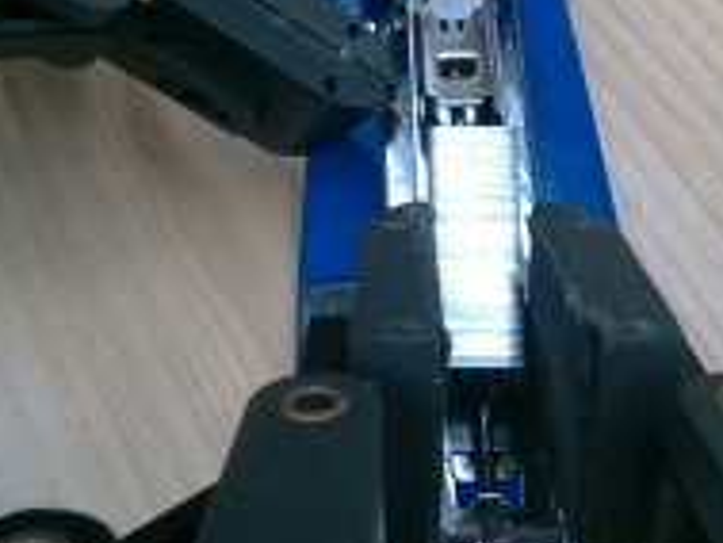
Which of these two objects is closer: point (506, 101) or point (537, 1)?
point (506, 101)

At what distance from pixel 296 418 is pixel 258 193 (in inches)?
3.78

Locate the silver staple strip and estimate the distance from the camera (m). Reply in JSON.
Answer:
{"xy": [483, 250], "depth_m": 0.102}

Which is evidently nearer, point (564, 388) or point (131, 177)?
point (564, 388)

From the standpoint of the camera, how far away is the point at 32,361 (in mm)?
153

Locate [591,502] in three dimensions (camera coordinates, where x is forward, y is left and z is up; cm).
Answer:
(7.9, -2.2, -2.2)

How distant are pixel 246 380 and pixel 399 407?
75 mm

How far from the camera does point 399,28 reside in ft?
0.471

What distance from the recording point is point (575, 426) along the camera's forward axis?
7.9 cm

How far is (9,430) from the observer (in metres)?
0.149

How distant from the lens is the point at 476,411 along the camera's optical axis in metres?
0.097

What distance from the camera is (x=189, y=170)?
0.540 feet

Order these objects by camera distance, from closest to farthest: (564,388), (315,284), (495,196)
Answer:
1. (564,388)
2. (495,196)
3. (315,284)

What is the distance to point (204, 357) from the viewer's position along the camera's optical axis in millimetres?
151

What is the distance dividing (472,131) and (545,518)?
0.163 ft

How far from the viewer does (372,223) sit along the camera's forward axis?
0.096 m

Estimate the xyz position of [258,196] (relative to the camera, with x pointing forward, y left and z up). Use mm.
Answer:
(161, 20, 15)

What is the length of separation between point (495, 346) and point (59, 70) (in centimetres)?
12.3
